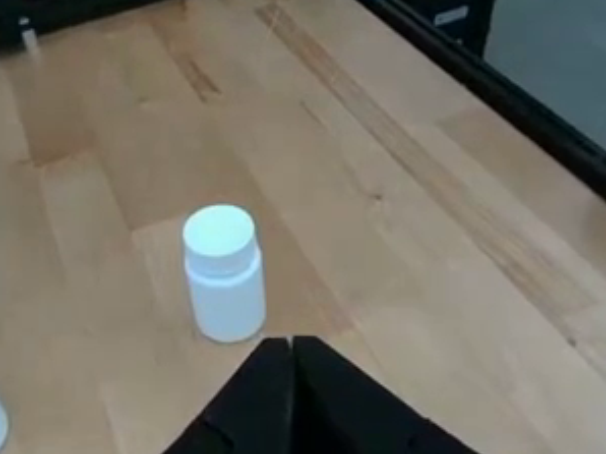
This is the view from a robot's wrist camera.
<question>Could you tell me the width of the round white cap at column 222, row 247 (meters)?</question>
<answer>About 0.035 m.</answer>
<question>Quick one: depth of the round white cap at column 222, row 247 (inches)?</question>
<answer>About 12.6 in.</answer>
